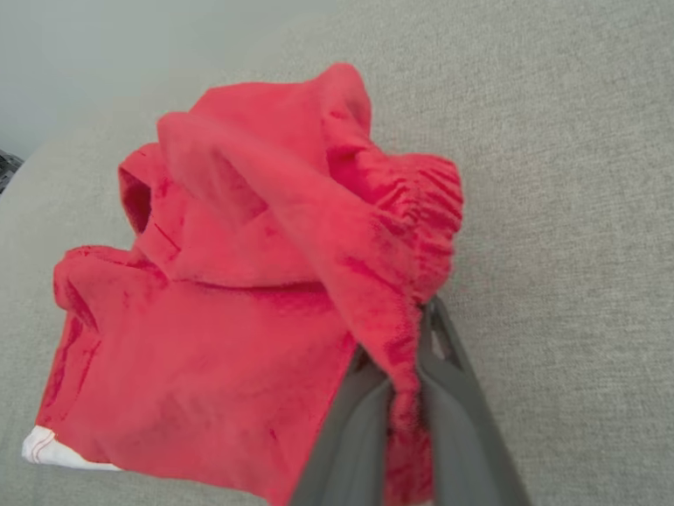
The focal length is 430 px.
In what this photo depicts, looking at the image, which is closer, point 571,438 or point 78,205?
point 571,438

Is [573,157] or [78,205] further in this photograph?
[78,205]

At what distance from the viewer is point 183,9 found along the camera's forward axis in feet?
2.41

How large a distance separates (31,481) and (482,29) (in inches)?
16.30

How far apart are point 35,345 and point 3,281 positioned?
0.388ft

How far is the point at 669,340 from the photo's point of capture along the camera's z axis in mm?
141

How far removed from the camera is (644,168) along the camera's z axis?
0.17m

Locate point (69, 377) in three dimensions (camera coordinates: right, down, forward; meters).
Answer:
(-0.169, 0.080, 0.290)

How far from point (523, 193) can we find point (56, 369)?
0.31 metres

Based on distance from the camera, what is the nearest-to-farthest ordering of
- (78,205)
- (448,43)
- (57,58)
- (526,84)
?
(526,84), (448,43), (78,205), (57,58)

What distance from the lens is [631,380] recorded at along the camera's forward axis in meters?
0.14

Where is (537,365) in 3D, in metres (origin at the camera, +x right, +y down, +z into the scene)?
(0.079, 0.044, 0.160)

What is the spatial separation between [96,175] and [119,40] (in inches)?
20.28

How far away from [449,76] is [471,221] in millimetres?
101

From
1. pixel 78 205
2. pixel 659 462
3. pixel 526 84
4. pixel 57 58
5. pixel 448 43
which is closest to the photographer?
pixel 659 462

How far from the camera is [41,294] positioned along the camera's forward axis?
1.246ft

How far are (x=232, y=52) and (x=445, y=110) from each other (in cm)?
24.9

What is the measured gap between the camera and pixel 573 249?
170 mm

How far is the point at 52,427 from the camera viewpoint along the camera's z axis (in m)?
0.28

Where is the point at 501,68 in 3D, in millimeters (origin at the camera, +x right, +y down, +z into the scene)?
(91, -102, 232)

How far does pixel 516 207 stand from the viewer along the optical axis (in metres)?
0.19

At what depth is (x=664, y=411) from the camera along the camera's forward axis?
5.28 inches
